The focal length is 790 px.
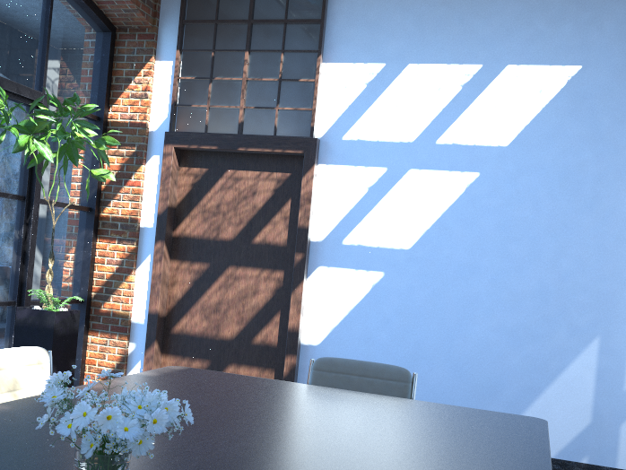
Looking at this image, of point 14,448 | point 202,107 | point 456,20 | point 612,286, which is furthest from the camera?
point 202,107

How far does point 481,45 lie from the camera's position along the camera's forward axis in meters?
6.41

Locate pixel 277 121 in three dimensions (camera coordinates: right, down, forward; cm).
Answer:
(-30, -96, 678)

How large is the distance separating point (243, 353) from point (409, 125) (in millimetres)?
2384

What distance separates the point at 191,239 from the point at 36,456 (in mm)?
5027

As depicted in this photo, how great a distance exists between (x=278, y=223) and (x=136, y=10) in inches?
87.1

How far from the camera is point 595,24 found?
619 cm

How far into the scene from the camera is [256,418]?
2.86 meters

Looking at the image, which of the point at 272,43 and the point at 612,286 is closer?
the point at 612,286

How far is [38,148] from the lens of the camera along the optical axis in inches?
213

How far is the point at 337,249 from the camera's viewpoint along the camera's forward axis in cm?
662

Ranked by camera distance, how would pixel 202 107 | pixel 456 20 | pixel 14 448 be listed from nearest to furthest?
pixel 14 448 → pixel 456 20 → pixel 202 107

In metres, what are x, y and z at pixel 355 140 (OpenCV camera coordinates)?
(0.35, -0.78, 6.63)

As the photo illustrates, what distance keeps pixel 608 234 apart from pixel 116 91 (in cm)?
435

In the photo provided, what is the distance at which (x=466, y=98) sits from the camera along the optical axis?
6.41 metres

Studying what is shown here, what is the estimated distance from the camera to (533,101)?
20.6 feet

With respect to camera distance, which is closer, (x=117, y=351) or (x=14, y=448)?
(x=14, y=448)

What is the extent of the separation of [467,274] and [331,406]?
3.30 metres

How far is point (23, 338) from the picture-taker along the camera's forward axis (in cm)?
557

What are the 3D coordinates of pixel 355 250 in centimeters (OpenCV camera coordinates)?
(35, 13, 658)

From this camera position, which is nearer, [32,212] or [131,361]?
[32,212]

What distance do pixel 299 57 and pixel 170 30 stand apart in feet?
4.15

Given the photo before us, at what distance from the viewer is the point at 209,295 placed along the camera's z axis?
696 cm
